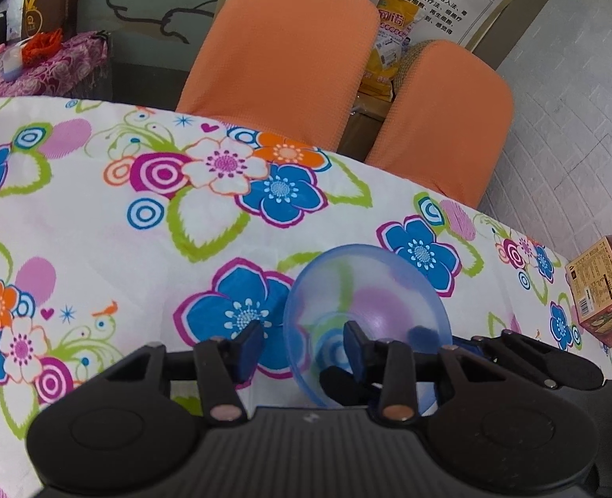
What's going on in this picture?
A black two-sided gripper is positioned over a table with a bright floral cloth, where a translucent bluish round piece sits, with two orange-covered chairs on the far side.

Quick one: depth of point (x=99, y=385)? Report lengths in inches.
About 2.3in.

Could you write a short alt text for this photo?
A black gripper reaches over a translucent bluish round item on a colourful flowered tablecloth.

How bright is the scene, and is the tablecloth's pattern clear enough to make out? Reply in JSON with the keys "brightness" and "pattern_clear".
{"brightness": "somewhat dim", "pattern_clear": true}

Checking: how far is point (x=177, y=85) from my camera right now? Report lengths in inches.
Estimated at 42.5in.

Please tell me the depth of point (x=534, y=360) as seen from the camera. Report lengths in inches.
That's 4.8in.

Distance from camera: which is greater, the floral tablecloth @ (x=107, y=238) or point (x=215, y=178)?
It's point (x=215, y=178).

